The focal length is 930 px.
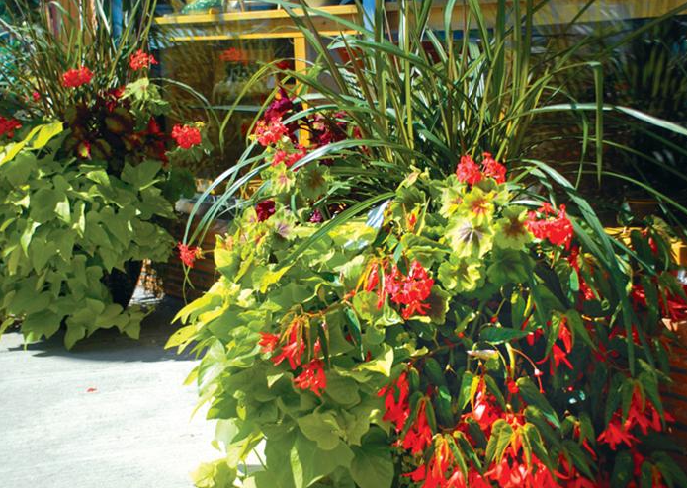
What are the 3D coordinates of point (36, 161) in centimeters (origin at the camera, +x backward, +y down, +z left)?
(-421, -37, 139)

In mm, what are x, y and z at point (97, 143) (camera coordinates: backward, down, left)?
(-4329, -467, 1146)

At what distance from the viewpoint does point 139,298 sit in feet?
17.6

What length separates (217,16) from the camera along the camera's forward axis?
207 inches

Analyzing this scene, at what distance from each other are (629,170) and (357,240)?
3.89 feet

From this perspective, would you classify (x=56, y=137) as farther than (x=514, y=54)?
Yes

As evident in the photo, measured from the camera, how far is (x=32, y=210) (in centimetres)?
410

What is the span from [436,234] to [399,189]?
0.53ft

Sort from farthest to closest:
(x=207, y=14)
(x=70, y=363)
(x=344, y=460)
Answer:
(x=207, y=14)
(x=70, y=363)
(x=344, y=460)

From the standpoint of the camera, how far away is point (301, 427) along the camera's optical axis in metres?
2.42

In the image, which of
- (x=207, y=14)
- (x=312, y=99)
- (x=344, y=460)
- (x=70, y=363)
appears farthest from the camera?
(x=207, y=14)

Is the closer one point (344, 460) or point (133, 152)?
point (344, 460)

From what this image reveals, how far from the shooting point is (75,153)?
4.38 metres

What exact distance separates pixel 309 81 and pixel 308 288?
631 mm

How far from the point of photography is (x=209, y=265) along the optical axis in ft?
16.3

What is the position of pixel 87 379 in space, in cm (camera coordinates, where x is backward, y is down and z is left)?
(-403, 59, 111)

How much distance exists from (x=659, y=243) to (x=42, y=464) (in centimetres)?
214

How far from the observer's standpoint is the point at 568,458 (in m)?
2.39

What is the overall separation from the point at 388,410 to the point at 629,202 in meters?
1.22

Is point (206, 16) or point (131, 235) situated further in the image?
point (206, 16)

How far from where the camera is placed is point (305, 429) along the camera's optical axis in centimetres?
242

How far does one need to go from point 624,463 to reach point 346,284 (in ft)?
2.93

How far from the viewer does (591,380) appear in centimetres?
248
